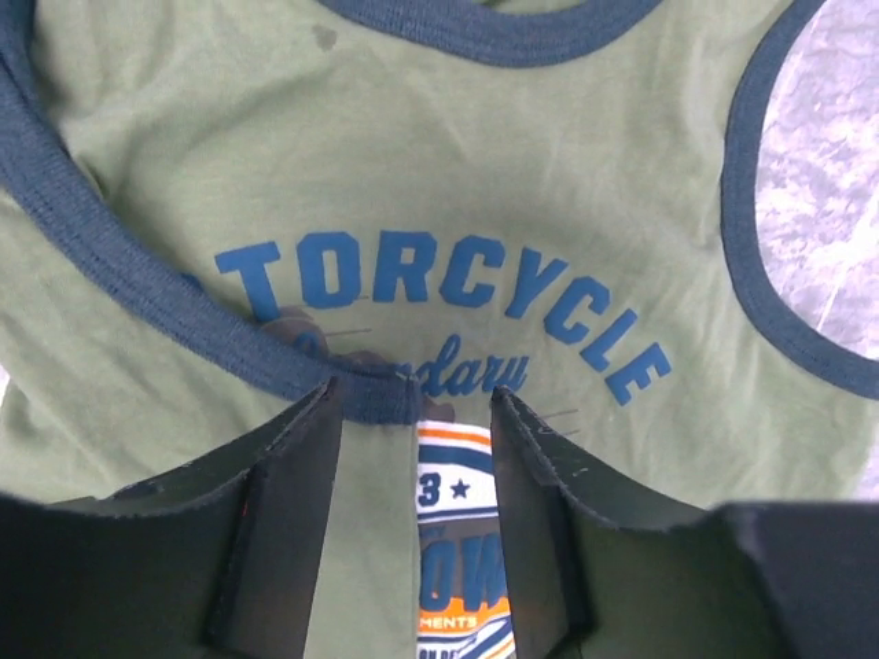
Check whether the fabric at (434, 205) sits less than 42 millimeters away from the jaw tips.
no
